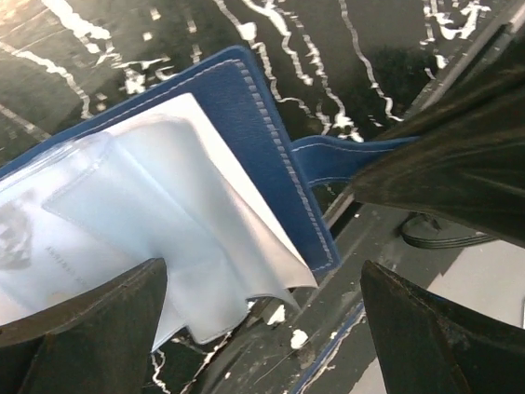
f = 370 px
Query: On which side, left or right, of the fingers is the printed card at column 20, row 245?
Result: left
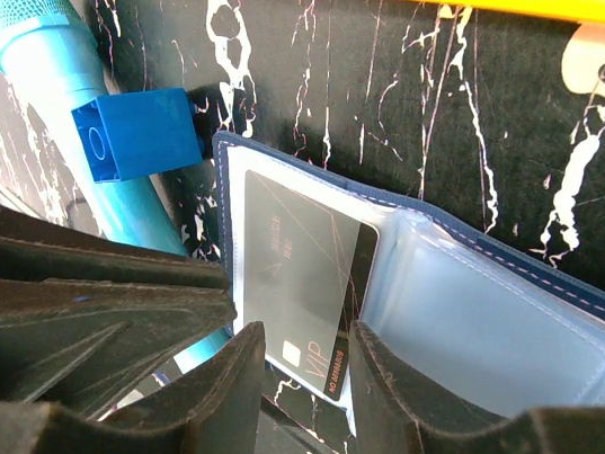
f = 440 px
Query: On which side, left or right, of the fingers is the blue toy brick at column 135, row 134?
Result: left
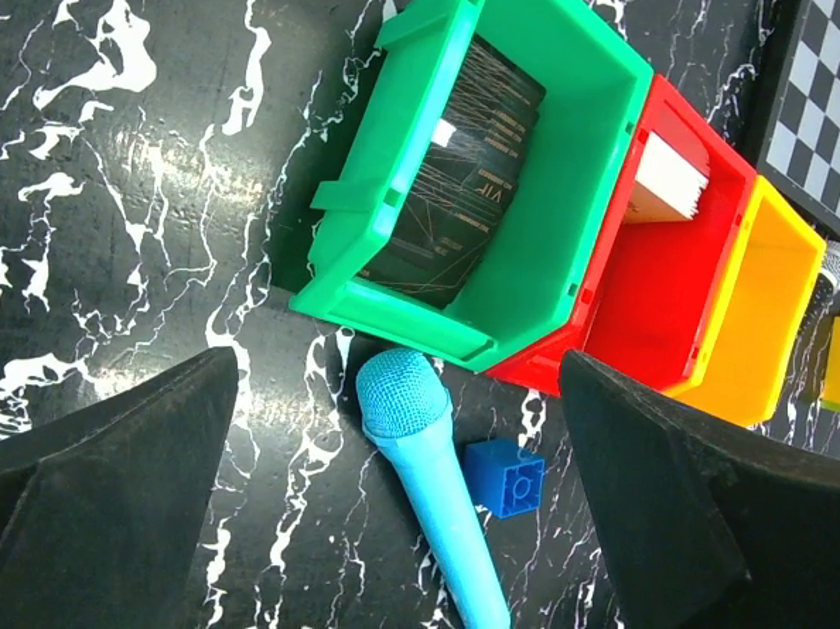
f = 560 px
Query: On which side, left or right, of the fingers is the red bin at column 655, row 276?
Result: right
